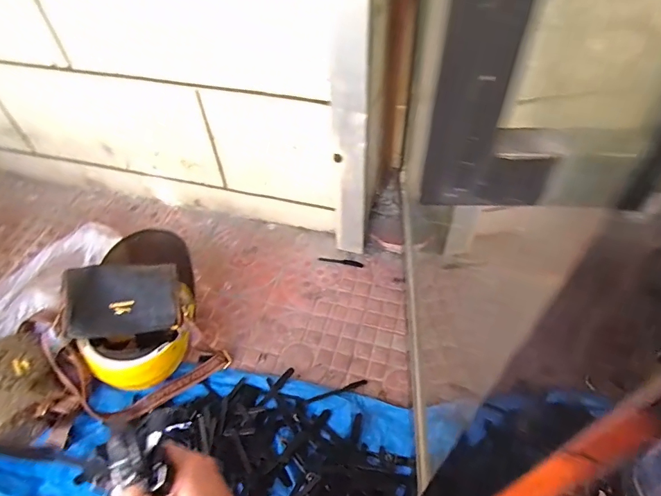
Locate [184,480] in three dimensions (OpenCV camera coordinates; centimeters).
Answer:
(-11.7, 18.8, 32.8)

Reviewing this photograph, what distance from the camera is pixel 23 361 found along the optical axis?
87.3 centimetres

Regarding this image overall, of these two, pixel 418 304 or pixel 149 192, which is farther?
pixel 149 192

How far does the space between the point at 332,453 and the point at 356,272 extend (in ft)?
1.545

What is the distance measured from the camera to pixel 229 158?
1.143 meters

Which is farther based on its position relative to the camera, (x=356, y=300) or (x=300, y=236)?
(x=300, y=236)

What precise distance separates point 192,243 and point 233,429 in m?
0.592

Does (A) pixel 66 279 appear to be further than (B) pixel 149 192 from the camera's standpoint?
No

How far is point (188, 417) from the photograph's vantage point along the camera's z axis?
2.845 feet

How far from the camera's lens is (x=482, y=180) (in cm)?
23.4

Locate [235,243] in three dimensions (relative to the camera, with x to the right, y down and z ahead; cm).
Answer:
(-28.2, -1.0, 123.3)

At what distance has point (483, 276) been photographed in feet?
3.408

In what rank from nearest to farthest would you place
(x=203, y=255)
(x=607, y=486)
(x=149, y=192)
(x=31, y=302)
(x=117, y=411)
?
(x=607, y=486) < (x=117, y=411) < (x=31, y=302) < (x=203, y=255) < (x=149, y=192)

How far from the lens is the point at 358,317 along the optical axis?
3.385 ft

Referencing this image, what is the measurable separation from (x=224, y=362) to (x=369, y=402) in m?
0.351

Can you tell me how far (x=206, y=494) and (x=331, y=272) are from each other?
82.3cm

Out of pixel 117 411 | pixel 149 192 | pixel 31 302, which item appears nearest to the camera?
pixel 117 411

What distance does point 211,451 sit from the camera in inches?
32.52

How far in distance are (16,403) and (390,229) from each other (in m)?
0.950

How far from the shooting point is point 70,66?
1161 millimetres

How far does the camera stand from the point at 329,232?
1196 mm

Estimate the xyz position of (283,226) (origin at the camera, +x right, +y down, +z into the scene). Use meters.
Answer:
(-0.140, -0.062, 1.235)

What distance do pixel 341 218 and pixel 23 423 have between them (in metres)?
0.807
